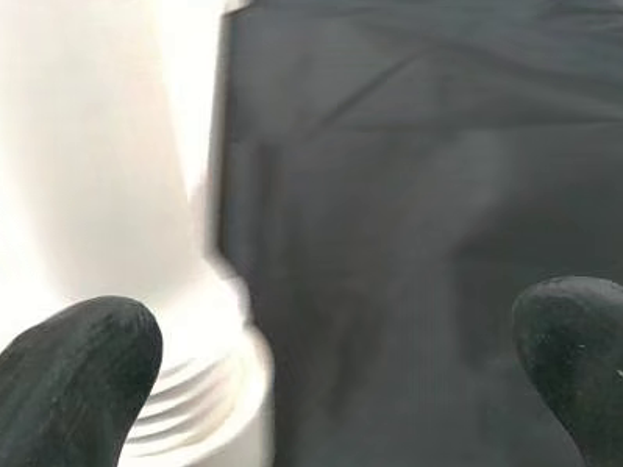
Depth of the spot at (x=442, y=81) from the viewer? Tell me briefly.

Approximately 42.3 cm.

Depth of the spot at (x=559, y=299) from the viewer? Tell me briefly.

Approximately 9.1 cm.

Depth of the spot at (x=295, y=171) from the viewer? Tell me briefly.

Approximately 33.9 cm.

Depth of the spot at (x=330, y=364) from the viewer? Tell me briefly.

Approximately 22.7 cm.

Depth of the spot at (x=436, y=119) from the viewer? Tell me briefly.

Approximately 38.2 cm.

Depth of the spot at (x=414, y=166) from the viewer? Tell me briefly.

Approximately 34.0 cm.

